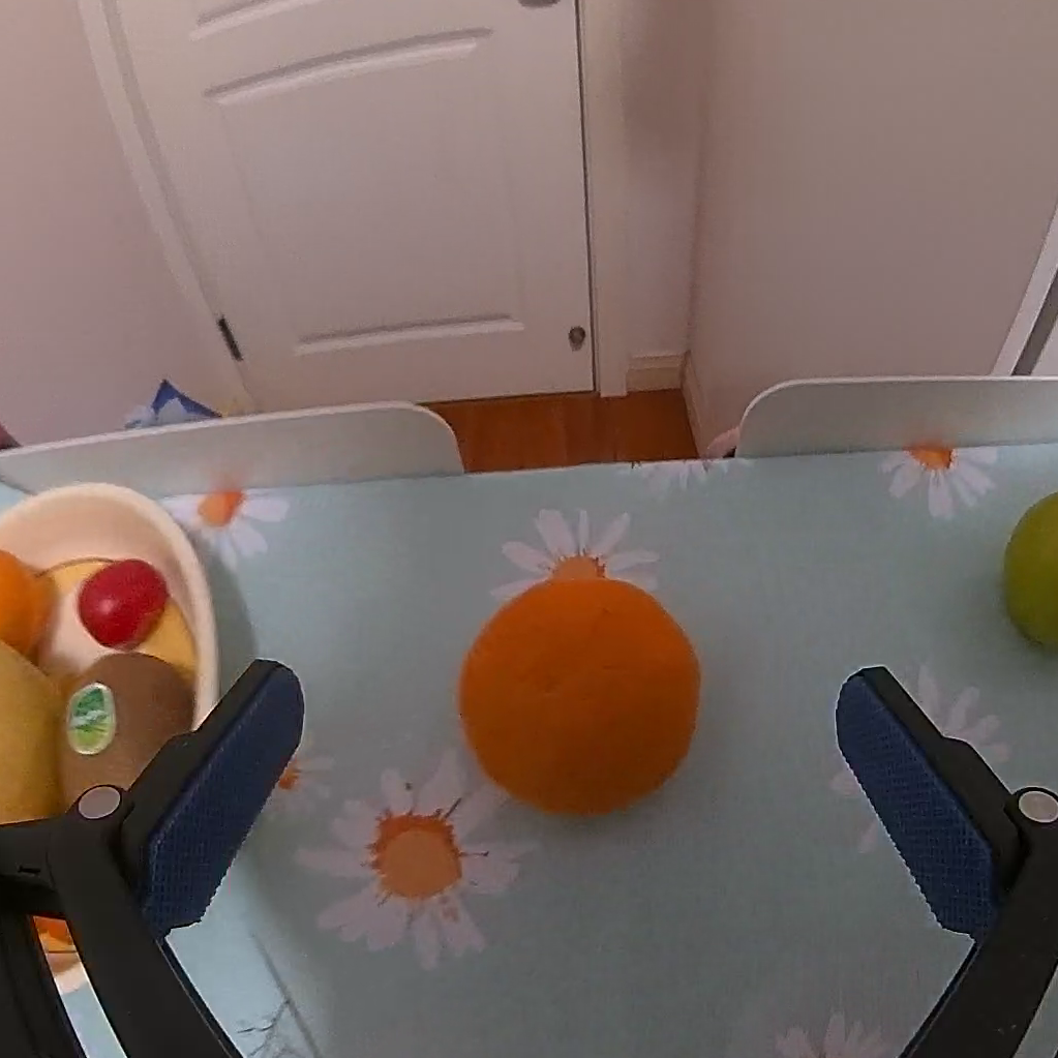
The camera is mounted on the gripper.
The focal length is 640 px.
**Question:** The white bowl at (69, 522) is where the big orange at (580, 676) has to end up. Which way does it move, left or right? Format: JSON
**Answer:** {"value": "left"}

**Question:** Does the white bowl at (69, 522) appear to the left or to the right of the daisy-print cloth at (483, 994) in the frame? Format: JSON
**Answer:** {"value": "left"}

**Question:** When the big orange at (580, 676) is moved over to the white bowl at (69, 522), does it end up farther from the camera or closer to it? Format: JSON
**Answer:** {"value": "farther"}

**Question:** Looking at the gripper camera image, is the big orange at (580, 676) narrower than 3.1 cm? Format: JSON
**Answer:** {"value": false}

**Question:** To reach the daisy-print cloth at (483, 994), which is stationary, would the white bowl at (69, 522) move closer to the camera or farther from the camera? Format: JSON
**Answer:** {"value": "closer"}

